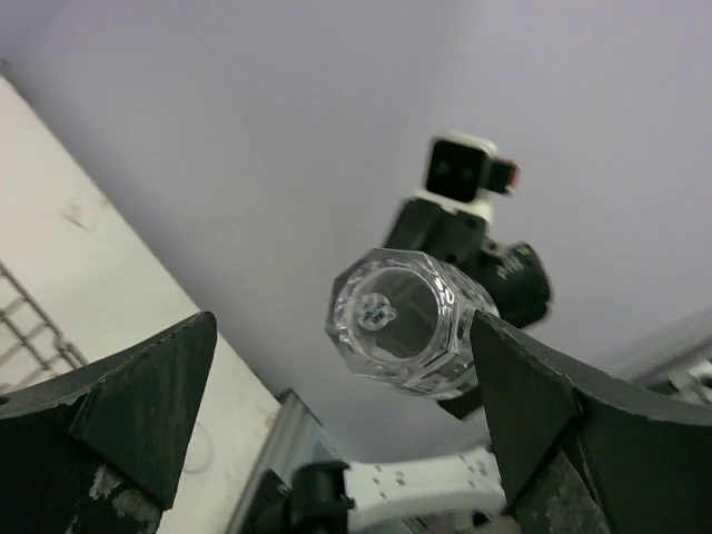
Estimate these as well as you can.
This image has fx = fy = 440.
(1) How far is the dish rack at <36, 353> from where the fingertips are? In centimetres, please. A rough figure will do. Just the number.
Solution: 44
